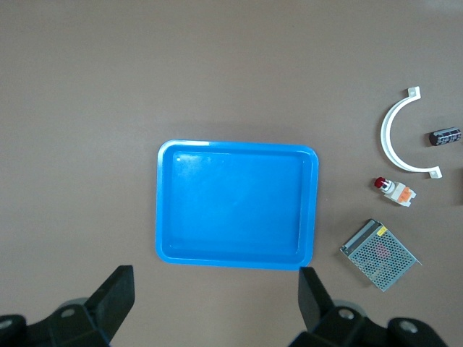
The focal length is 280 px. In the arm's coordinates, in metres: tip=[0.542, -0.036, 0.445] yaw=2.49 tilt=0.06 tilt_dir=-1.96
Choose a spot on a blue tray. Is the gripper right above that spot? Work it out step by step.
Blue tray: at (235, 205)
Going straight down, the gripper lands at: (232, 199)
Gap right in the picture ≈ 0.005 m
Gap up in the picture ≈ -0.014 m
Picture right, in the arm's axes = (cos(yaw), sin(yaw)) = (cos(2.49), sin(2.49)) = (-0.795, 0.606)
Picture up, in the arm's axes = (-sin(yaw), cos(yaw)) = (-0.606, -0.795)
Move = gap right · picture right + gap up · picture up = 0.005 · (-0.795, 0.606) + (-0.014) · (-0.606, -0.795) = (0.005, 0.014) m
Target = tip + move = (0.542, -0.036) + (0.005, 0.014) = (0.547, -0.022) m
Length of the move = √(0.005² + 0.014²) = 0.015 m
Lined up (within 0.02 m)? 0.015 < 0.02, so yes
